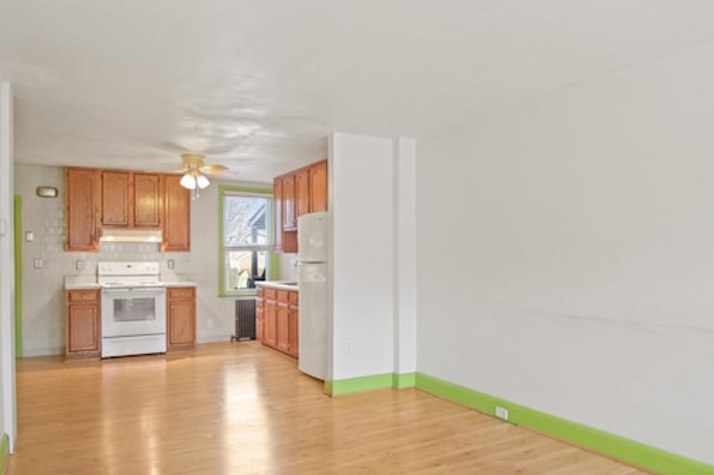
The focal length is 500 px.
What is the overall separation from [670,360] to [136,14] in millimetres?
3479

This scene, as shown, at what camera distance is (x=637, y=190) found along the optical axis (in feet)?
10.1

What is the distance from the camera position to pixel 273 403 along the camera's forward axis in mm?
4498

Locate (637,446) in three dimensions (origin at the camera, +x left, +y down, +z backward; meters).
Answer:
(-1.75, 1.30, -3.02)

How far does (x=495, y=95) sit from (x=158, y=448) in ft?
11.5

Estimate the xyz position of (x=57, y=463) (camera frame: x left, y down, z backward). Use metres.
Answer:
(1.93, 1.45, -3.22)

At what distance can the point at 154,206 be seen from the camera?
285 inches

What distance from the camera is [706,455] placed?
270cm

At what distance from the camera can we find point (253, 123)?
450 cm

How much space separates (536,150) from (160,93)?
9.28 ft

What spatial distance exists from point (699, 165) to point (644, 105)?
522 mm

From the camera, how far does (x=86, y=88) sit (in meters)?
3.62

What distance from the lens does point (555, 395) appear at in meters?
3.57

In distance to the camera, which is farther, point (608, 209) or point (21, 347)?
point (21, 347)

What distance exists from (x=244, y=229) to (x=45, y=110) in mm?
4102

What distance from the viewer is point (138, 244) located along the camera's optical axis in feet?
24.1

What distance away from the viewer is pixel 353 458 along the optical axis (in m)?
3.23

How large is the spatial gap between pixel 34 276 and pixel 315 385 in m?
4.28

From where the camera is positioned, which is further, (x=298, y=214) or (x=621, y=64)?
(x=298, y=214)

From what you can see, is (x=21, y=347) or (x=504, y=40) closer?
(x=504, y=40)

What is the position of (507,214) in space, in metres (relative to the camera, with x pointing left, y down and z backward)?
(-1.22, -0.18, -4.03)

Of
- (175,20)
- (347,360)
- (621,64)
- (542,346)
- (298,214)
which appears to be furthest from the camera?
(298,214)

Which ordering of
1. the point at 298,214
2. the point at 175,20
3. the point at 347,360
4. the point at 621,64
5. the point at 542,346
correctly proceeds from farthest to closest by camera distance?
the point at 298,214, the point at 347,360, the point at 542,346, the point at 621,64, the point at 175,20
